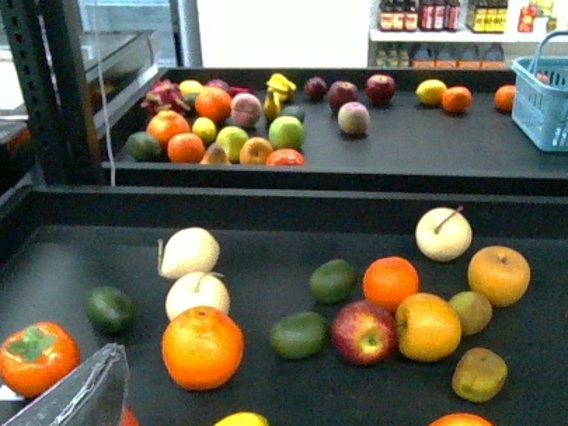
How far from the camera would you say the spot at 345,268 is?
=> About 0.818 meters from the camera.
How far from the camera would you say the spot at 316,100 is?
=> About 1.750 meters from the camera.
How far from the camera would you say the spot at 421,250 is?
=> About 0.921 meters from the camera.
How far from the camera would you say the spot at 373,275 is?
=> About 0.785 meters from the camera.
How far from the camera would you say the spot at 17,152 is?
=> About 1.102 meters from the camera.
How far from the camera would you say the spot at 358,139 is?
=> About 1.443 meters from the camera.
